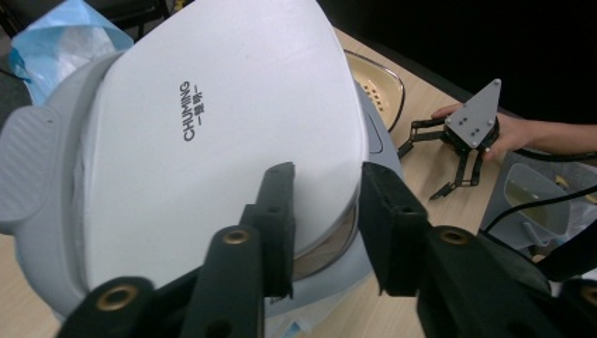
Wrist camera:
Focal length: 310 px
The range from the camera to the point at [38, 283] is thirteen centimetres.
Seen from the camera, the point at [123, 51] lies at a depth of nineteen centimetres.
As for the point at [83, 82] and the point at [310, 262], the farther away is the point at [83, 82].
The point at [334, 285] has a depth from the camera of fifteen centimetres.
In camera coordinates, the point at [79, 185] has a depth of fifteen centimetres.
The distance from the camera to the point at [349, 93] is fourteen centimetres.
